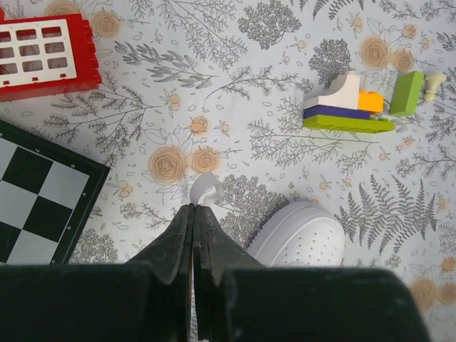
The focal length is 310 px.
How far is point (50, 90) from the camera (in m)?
0.30
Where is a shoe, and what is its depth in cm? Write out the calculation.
Position in the image: (300, 239)
Endpoints: (258, 234), (344, 234)
Span in the image = 344 − 258 = 86 px
True span ≈ 8.8 cm
Distance = focal length × true span / span in the image = 310 × 8.8 / 86 = 31.7 cm
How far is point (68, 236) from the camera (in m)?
0.30
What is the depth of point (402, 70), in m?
0.38
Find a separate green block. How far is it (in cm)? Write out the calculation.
Position in the image: (407, 92)
Endpoints: (401, 116), (412, 72)
Span in the image = √((412 − 401)² + (116 − 72)²) = 45 px
True span ≈ 5.2 cm
Distance = focal length × true span / span in the image = 310 × 5.2 / 45 = 35.8 cm
